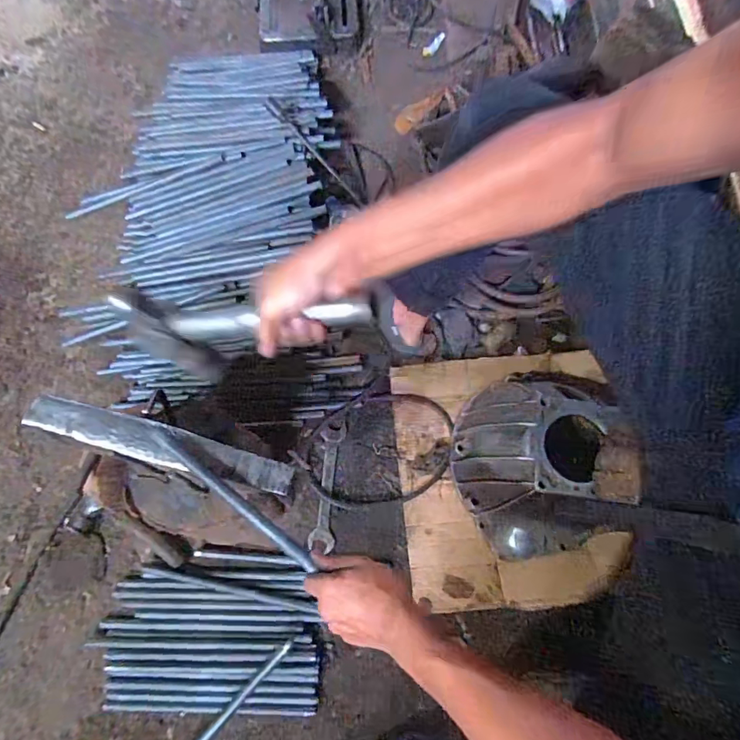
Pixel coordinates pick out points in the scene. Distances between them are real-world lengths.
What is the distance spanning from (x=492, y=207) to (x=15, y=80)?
58.15 inches

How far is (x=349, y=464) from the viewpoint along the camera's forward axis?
2.821 feet

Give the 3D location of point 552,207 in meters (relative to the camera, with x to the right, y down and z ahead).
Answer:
(0.144, -0.128, 0.373)

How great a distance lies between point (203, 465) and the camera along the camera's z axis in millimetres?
525

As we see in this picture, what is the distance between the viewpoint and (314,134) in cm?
97.2

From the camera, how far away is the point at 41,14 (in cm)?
129.0

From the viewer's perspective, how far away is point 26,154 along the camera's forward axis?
1133 mm

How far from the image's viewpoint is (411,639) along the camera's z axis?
40.1cm

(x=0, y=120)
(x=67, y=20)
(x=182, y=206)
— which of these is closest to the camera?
(x=182, y=206)

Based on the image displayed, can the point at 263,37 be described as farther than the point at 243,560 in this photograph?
Yes

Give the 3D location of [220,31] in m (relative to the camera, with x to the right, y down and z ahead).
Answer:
(-0.396, -0.893, 1.239)

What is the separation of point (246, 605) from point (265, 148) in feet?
2.810

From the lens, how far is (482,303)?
0.949m

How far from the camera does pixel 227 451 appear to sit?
0.539m

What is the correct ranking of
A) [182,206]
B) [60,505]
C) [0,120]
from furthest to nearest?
[0,120]
[182,206]
[60,505]

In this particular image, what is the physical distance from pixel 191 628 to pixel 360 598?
0.460m

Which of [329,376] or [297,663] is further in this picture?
[329,376]

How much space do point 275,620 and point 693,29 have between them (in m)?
1.790

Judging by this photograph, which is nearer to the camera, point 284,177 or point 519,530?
point 519,530

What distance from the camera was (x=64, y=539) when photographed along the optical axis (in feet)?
2.593

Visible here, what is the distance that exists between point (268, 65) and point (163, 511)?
1047 millimetres

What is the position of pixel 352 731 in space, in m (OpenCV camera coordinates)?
(-0.026, 0.554, 0.696)

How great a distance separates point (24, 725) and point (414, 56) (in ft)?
5.296
